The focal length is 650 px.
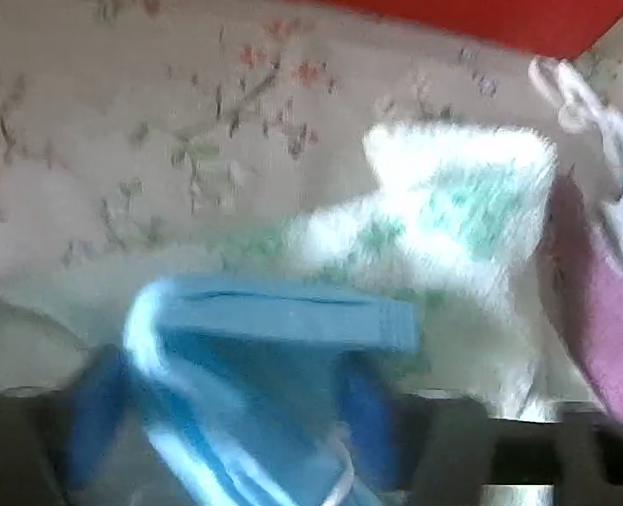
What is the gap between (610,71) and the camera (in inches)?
10.59

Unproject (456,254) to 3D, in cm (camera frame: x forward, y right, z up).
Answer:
(17.4, 3.9, -0.1)

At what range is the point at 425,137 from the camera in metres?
0.194

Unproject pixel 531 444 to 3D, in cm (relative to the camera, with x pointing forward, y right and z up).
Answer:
(9.1, 3.4, -2.9)

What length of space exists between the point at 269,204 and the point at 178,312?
0.235 feet

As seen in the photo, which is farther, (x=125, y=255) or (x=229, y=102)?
(x=229, y=102)

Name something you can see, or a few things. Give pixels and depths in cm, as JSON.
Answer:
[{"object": "white-green cloth", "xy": [448, 204], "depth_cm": 17.4}, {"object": "folded blue face mask", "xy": [266, 377], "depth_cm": 13.6}]

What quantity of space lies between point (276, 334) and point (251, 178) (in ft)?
0.250

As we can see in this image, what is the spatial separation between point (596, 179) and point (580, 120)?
26mm

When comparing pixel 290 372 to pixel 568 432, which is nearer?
pixel 568 432

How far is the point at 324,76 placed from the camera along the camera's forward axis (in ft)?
0.711

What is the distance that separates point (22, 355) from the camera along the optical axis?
15.9 cm

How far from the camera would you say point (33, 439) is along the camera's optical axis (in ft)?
0.266

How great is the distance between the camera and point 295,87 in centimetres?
21.2

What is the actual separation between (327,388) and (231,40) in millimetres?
128

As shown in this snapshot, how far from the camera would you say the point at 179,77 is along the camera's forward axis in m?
0.200

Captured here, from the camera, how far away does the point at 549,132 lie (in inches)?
9.58
